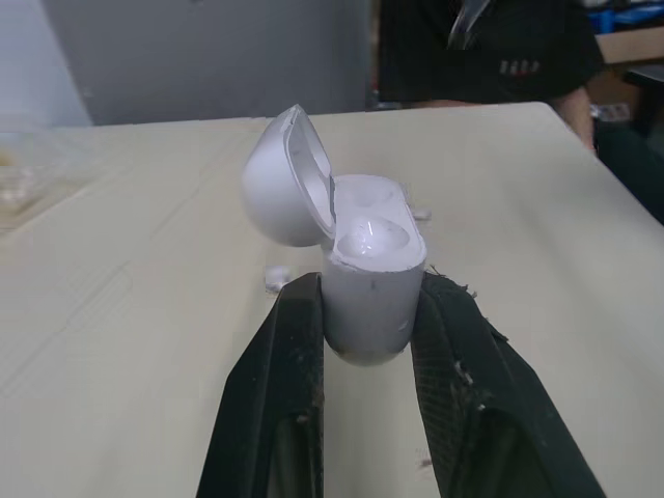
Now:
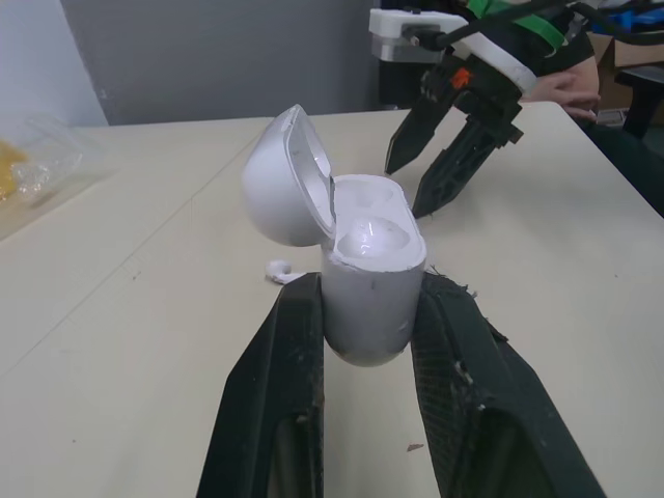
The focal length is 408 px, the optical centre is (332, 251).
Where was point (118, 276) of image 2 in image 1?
[110, 284]
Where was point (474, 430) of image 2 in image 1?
on the gripper
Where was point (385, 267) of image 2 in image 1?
moved
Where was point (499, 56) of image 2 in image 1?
moved
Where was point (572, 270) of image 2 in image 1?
[560, 267]
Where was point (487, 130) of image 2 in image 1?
moved
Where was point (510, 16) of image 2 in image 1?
moved
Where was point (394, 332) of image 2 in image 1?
on the gripper
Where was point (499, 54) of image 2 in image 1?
moved
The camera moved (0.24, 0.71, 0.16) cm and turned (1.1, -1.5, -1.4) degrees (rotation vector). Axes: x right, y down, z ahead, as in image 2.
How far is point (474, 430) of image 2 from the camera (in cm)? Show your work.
In image 1: it moves with the camera, so can't triangulate
Depth by eye ≈ 6.1 cm
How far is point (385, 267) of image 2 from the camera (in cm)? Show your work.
In image 1: it moved, so can't triangulate
Depth by eye ≈ 7.5 cm
